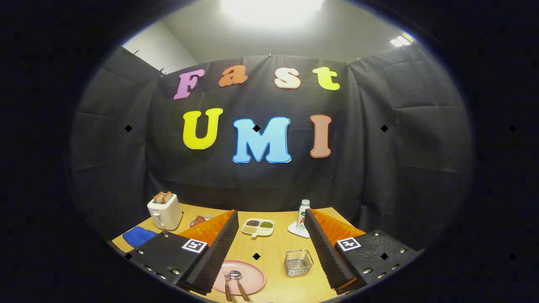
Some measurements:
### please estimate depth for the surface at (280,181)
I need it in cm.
80

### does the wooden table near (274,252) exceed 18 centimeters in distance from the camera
yep

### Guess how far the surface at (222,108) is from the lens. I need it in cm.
77

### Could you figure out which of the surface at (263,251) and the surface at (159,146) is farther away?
surface at (159,146)

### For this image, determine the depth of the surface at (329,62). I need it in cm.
82

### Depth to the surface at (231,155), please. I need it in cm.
77

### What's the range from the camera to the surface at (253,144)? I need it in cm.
78

